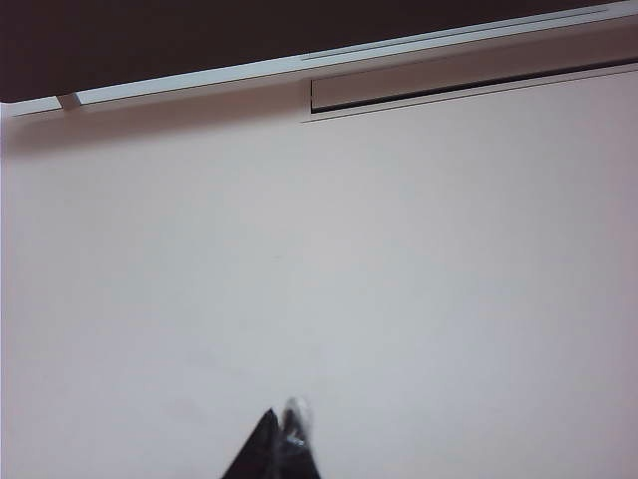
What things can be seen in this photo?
A large plain pale surface, a wide dark band along the top, a thin dark-edged strip at the upper right, and a blurry dark pointed tip at the bottom.
Does point (442, 345) fall at a range of less than 11 cm from the camera?
no
Need depth of point (350, 108) from the camera. Answer in cm.
about 47.4 cm
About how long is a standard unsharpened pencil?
About 19 centimetres.
Which one is less deep in the scene, point (307, 380) or point (96, 322)?
point (307, 380)
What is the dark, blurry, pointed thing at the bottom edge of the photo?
It is probably the tip of the gripper that the camera is mounted on.
Give me the range from the camera to the spot near (398, 278). Answer in cm.
about 27.7 cm
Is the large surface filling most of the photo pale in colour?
Yes, it is a pale, whitish surface.
